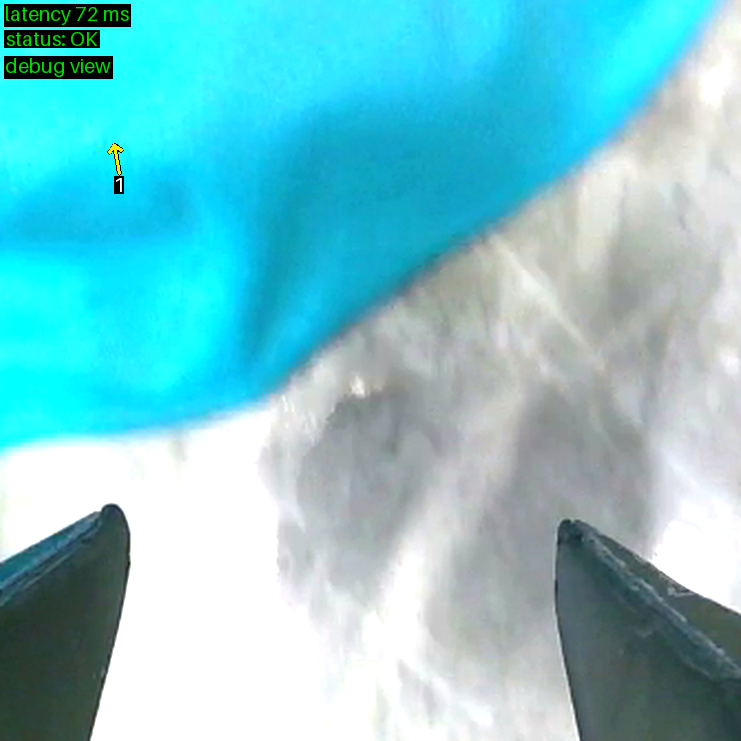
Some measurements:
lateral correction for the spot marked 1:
left
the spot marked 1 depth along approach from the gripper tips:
4 cm
